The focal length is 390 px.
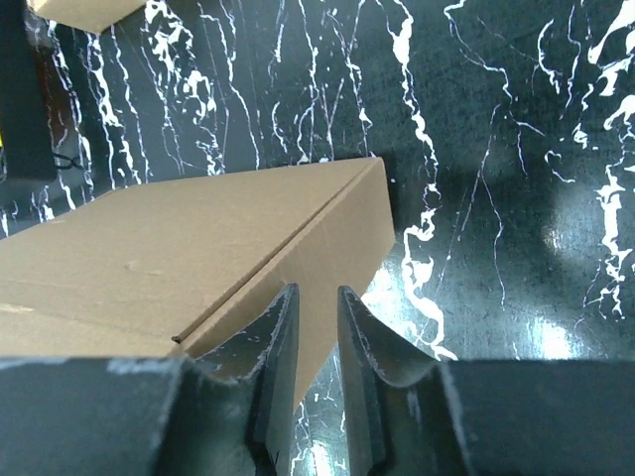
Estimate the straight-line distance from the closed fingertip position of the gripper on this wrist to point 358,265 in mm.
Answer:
80

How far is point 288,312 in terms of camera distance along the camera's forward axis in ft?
0.371

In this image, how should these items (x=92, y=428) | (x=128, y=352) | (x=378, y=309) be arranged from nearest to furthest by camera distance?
(x=92, y=428) → (x=128, y=352) → (x=378, y=309)

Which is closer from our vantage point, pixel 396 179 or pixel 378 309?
pixel 396 179

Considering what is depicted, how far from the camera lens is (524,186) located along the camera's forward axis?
0.239 m

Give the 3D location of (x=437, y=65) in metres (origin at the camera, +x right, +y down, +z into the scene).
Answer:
(0.075, -0.115, 0.251)

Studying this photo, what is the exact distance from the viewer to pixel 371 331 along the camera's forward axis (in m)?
0.096

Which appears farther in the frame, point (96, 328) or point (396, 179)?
point (396, 179)

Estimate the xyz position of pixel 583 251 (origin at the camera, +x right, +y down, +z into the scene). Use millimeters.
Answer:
(157, 5, 230)

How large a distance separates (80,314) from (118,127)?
33.1 cm

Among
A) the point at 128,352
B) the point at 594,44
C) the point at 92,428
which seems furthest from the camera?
the point at 594,44

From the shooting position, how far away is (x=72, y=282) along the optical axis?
6.76 inches

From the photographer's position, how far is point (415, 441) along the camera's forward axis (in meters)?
0.036

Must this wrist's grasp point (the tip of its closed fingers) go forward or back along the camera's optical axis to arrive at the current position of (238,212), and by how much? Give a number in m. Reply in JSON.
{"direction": "forward", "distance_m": 0.069}

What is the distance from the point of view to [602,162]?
21.8 cm

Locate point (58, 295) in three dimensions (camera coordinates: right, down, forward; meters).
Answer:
(-0.111, 0.022, 0.162)

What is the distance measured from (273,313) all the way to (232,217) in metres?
0.113

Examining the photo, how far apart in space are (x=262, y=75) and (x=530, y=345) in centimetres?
28.1

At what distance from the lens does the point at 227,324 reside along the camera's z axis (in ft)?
0.419

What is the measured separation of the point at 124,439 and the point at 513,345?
275mm

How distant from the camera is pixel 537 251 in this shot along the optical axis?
0.242 m

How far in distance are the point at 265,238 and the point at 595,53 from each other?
207 millimetres

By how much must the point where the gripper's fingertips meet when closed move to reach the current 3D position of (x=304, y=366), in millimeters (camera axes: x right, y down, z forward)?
(-6, 36, 23)

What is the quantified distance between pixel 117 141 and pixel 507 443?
464mm

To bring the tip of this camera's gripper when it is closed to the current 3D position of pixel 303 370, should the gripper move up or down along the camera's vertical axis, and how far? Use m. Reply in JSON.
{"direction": "down", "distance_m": 0.037}

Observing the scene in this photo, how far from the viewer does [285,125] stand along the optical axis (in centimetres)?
31.2
